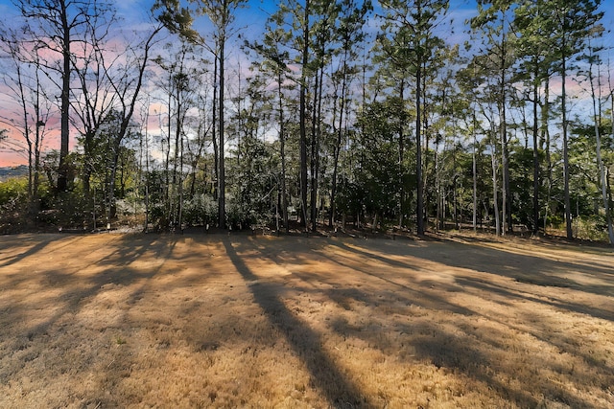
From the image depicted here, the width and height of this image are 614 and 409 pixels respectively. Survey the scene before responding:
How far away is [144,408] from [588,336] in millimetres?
4388

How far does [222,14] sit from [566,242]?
19412 mm

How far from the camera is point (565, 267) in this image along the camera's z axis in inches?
309

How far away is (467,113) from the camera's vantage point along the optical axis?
18.0m

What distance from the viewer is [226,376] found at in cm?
258

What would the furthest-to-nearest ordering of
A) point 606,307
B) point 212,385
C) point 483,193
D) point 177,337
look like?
1. point 483,193
2. point 606,307
3. point 177,337
4. point 212,385

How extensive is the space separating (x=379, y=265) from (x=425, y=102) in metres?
14.0

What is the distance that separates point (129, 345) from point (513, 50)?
20.8 metres

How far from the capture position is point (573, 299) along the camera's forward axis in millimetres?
4758

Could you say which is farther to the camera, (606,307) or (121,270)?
(121,270)

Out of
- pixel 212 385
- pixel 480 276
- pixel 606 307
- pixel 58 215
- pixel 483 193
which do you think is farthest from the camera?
pixel 483 193

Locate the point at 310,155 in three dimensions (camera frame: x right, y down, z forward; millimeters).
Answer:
(182, -2651, 16516)

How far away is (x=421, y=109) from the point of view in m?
18.7

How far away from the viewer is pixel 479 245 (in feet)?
41.3

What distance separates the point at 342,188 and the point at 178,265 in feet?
33.7

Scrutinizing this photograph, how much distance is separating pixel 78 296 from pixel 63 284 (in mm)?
1054

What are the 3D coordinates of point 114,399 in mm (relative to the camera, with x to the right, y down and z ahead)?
(-1441, 1466, 2283)

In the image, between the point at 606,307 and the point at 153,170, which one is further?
the point at 153,170

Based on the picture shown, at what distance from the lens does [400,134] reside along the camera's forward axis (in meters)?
17.0

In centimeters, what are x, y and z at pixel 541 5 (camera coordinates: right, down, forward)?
(1128, -959, 1466)

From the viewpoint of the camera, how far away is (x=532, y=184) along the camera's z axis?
2017 cm

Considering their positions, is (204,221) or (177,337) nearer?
(177,337)

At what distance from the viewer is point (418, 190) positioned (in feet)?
47.3
